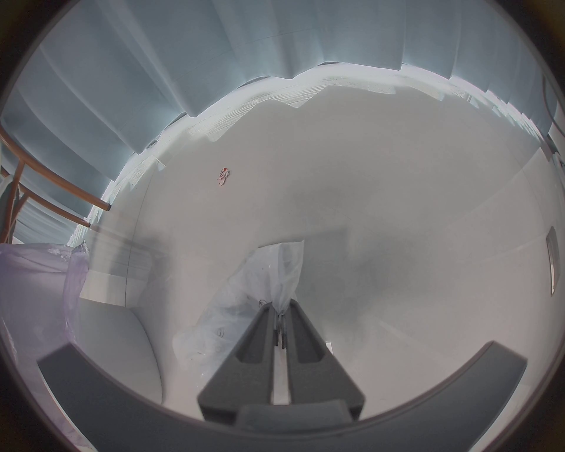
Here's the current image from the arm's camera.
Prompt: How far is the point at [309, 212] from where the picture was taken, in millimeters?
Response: ~151 mm

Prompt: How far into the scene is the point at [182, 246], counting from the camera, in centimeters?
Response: ~18.1 cm

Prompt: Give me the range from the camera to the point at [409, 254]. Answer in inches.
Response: ~4.4 in

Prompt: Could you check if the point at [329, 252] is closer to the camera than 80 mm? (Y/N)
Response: N

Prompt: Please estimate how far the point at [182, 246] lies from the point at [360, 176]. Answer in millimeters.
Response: ~235 mm

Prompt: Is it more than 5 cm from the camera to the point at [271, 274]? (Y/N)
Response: Y

